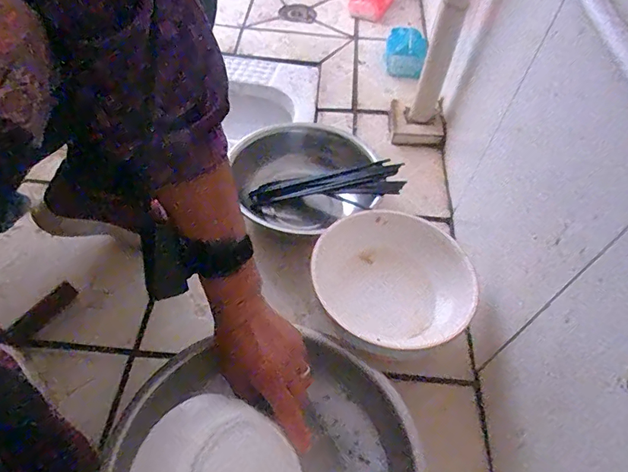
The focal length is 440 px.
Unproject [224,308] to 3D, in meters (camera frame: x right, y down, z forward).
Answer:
(-0.087, 0.070, 0.430)

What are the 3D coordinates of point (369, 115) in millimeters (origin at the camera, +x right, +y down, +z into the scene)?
(125, -273, 1003)

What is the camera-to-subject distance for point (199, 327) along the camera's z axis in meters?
0.699

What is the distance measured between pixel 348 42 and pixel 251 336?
98.5 centimetres

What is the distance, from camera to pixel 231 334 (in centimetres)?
43.1

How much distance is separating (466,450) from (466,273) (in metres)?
0.228

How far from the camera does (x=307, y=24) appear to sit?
1252mm

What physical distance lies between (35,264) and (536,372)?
2.438 ft

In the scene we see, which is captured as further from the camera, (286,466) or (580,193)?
(580,193)

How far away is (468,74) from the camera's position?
847 millimetres

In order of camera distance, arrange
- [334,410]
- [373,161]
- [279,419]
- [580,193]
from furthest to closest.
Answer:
[373,161] > [334,410] > [580,193] > [279,419]

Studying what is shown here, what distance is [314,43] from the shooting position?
1190 mm

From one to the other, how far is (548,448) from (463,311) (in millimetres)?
182

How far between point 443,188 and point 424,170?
0.059 m

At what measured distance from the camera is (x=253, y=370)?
1.403 feet

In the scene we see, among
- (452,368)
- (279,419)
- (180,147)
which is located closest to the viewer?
(180,147)

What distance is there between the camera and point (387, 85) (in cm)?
106.8

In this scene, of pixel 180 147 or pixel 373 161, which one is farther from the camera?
pixel 373 161

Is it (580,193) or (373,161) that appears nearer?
(580,193)

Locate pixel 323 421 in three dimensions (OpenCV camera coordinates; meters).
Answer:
(0.013, 0.237, 0.568)

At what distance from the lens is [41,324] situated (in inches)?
24.91

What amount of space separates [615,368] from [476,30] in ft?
2.113

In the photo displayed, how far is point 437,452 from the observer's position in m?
0.575
